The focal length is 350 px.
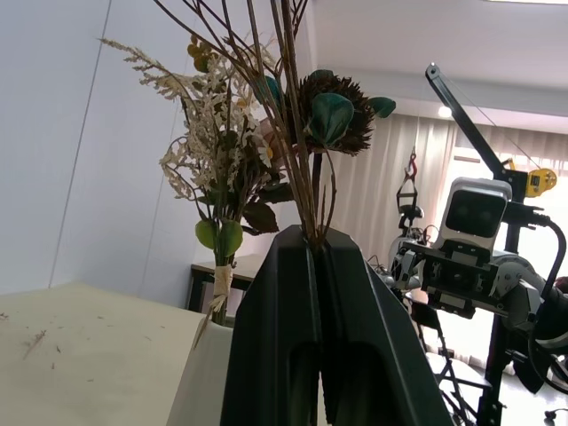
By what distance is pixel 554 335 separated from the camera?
354 millimetres

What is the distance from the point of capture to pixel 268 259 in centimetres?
7.6

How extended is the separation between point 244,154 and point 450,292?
0.206 meters

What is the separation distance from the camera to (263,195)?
25.6 cm

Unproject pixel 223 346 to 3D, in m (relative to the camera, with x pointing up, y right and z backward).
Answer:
(-0.087, -0.040, -0.229)

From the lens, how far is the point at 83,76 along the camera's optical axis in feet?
2.478

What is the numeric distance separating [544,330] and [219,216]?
1.150 ft

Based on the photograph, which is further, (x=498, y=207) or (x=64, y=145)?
(x=64, y=145)

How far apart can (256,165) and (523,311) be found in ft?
0.785

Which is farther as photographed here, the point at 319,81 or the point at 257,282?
the point at 319,81

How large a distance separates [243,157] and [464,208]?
0.191 m

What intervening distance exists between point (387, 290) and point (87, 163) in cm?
88.9

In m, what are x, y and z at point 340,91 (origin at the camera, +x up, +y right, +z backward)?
(0.039, 0.018, -0.111)

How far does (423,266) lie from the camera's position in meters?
0.305

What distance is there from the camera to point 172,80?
0.250 meters

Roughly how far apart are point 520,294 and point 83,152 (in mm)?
853

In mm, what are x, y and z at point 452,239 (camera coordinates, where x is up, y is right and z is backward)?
(-21, 145, -300)

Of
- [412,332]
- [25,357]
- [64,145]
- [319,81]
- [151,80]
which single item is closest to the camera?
[412,332]

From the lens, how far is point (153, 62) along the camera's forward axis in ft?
0.760

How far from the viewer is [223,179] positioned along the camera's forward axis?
25.5 centimetres

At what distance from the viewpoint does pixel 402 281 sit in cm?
31.2

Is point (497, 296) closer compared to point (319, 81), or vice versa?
point (319, 81)

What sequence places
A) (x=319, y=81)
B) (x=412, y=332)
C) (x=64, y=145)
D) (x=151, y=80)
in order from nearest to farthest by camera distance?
1. (x=412, y=332)
2. (x=319, y=81)
3. (x=151, y=80)
4. (x=64, y=145)
